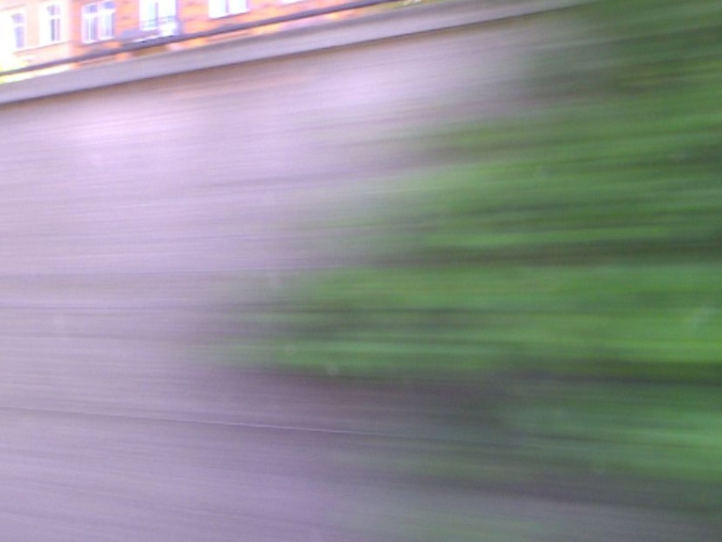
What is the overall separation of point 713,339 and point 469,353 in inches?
22.2

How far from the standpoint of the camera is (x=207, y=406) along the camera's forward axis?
327 cm

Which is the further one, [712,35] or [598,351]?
[712,35]

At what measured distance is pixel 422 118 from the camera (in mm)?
3008

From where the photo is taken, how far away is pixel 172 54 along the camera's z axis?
10.8 feet

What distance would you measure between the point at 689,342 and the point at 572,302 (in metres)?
0.29

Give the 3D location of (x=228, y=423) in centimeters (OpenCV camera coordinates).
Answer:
(-47, 52, 323)

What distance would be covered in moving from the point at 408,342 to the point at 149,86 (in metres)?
1.47

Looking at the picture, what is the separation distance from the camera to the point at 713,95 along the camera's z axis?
2.50m

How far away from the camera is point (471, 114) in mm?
2958

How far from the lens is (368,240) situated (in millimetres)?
2728

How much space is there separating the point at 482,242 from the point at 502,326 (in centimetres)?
23

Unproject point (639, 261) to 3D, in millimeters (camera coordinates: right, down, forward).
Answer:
(681, -19, 2480)

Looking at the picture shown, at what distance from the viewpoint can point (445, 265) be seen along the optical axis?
2.64 m

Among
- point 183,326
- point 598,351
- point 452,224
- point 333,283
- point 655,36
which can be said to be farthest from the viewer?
point 183,326

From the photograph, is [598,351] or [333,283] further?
[333,283]

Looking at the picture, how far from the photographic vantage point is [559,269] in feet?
8.55

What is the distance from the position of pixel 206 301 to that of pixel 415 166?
89cm

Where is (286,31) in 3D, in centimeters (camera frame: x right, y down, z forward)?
(-26, -77, 313)

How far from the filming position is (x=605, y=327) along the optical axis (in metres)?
2.35

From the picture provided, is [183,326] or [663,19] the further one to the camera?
[183,326]

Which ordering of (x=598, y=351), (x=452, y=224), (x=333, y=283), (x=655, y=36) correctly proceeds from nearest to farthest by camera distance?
1. (x=598, y=351)
2. (x=655, y=36)
3. (x=452, y=224)
4. (x=333, y=283)

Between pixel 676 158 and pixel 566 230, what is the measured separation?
33 centimetres
